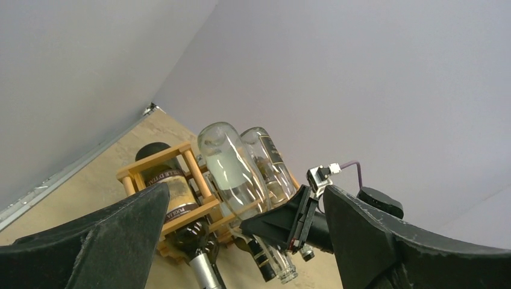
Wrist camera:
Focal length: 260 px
Right or left: which way to slide the gripper toward the rack at (157,158)?

Left

How far off is the bottle at (232,171) from the hand's fingertips?

About 32.7 cm

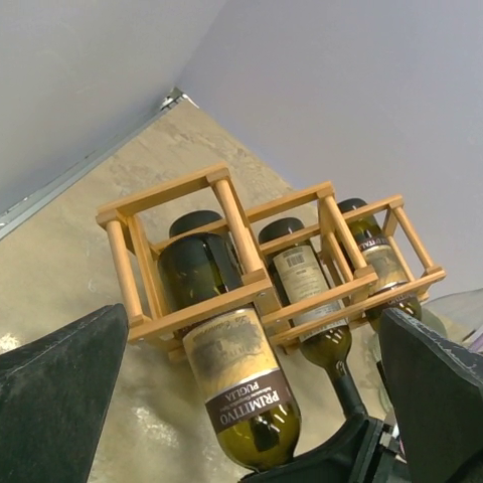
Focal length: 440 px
Right or left: which way to slide the gripper toward the rack at (164,194)?

Left

How far off is the bottle at (240,377) from the hand's fingertips?

About 22.0 cm

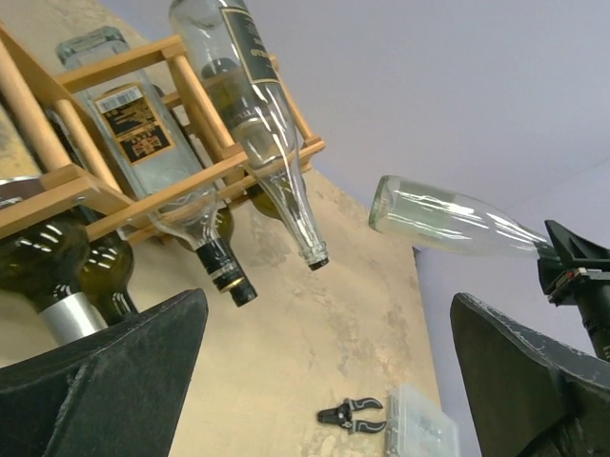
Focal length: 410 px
Right or left: which way to slide the gripper toward the held bottle at (444,221)?

Right

How far off is the rack at (63,176) from the hand's fingertips?

About 18.7 cm

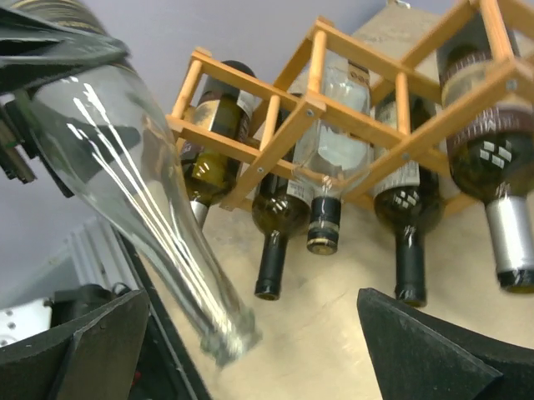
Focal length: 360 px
Right or left: which way to slide the gripper toward the dark bottles at (495,158)?

Right

